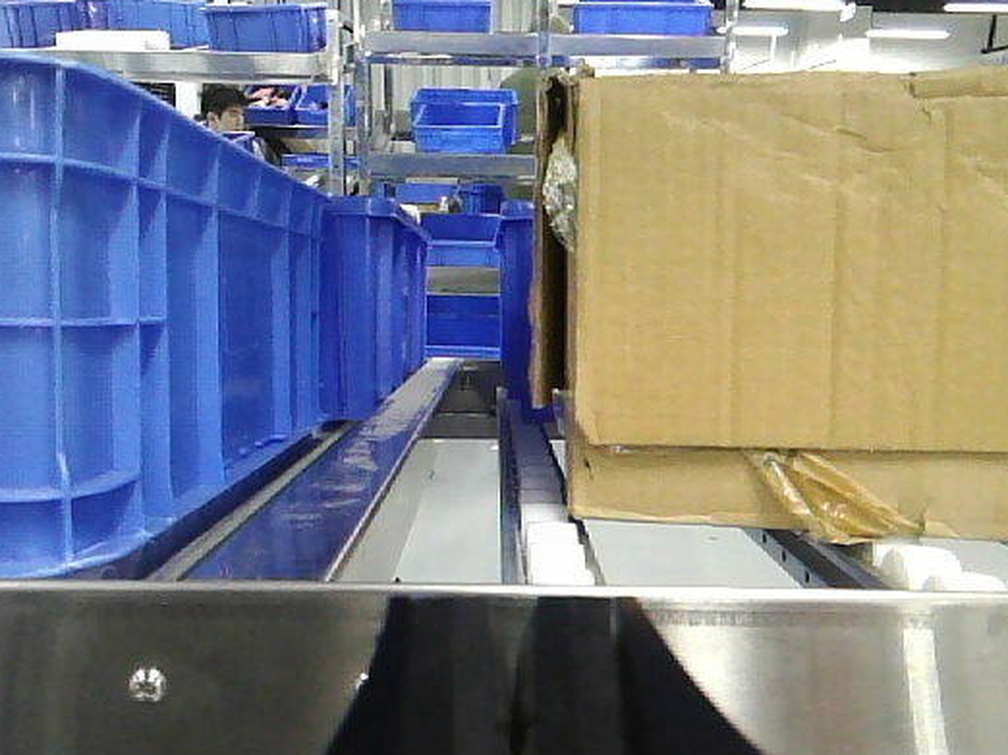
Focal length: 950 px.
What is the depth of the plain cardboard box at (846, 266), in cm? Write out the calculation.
True size ≈ 18.8 cm
Opposite edges: (846, 74), (846, 537)
Apparent size = 537 − 74 = 463 px
Distance from the camera = focal length × true size / apparent size = 950 × 18.8 / 463 = 38.6 cm
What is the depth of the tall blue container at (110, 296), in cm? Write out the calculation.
True size ≈ 15.8 cm
Opposite edges: (110, 76), (110, 560)
Apparent size = 560 − 76 = 484 px
Distance from the camera = focal length × true size / apparent size = 950 × 15.8 / 484 = 31.0 cm
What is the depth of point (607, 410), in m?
0.407
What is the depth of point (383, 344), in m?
0.755
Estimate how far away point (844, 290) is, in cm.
39.2
